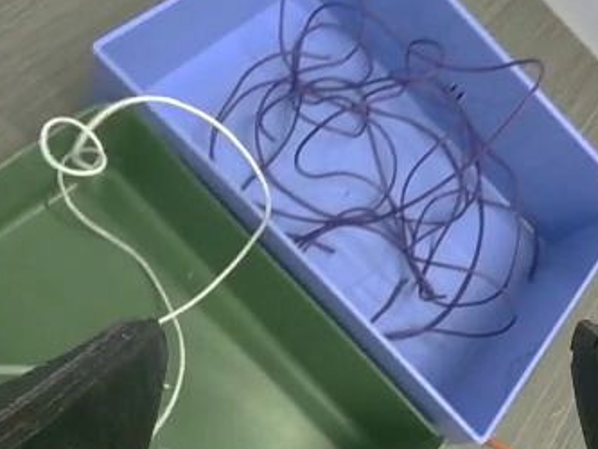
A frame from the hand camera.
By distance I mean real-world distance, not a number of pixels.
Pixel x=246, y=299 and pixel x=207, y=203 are 58 mm apart.
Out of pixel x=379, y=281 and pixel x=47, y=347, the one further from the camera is pixel x=379, y=281.
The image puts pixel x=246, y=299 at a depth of 336 mm.
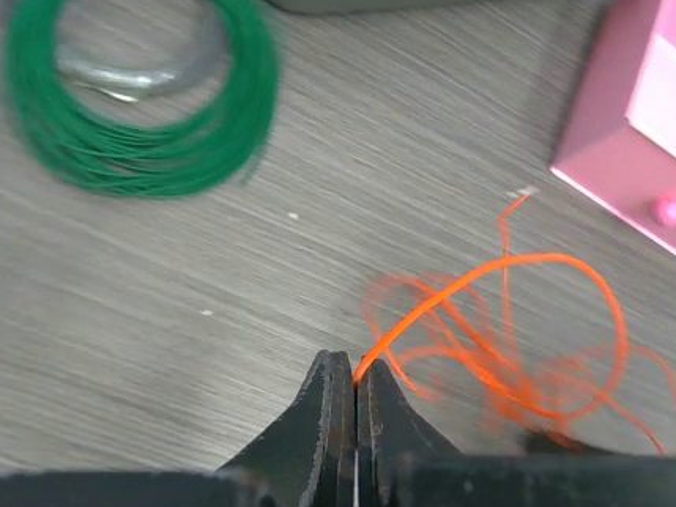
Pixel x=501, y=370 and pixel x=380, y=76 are 197 mm apart.
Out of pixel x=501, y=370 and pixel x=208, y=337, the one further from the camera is pixel x=501, y=370.
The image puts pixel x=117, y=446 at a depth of 292 mm.
